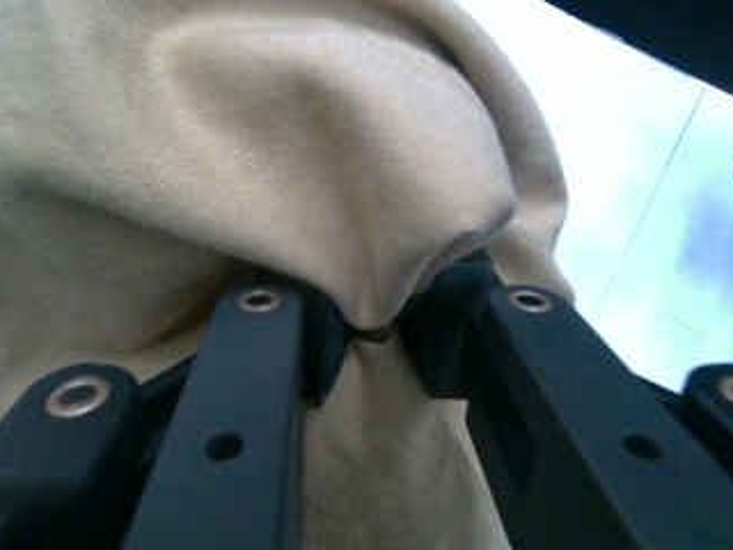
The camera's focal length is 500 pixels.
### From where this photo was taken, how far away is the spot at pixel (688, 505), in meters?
0.050

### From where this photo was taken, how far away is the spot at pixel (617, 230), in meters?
0.405

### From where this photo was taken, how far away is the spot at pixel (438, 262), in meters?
0.085

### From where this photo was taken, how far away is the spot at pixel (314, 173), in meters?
0.083

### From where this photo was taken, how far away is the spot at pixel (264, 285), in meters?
0.085

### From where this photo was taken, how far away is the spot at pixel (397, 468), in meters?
0.089

